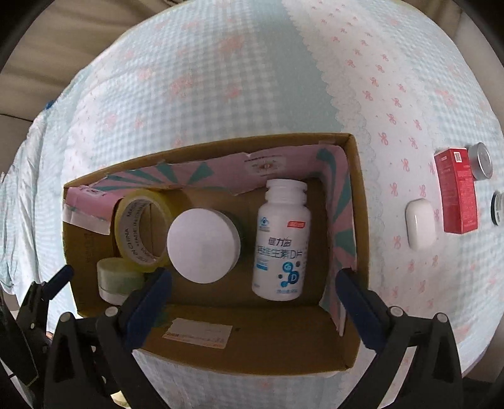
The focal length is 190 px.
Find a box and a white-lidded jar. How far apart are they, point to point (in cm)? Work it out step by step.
Box: pixel (265, 344), depth ≈ 13.6 cm
White-lidded jar: pixel (284, 219), depth ≈ 14.8 cm
Offset in the image plane ≈ 10.8 cm
Depth offset = 14.8 - 13.6 = 1.2 cm
Total distance = √(offset in the image plane² + depth offset²) = √(10.8² + 1.2²) = 10.9 cm
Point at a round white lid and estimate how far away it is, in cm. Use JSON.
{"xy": [203, 244], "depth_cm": 15.6}
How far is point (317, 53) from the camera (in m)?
0.183
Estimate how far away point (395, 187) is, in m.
0.166
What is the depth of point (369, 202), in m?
0.173
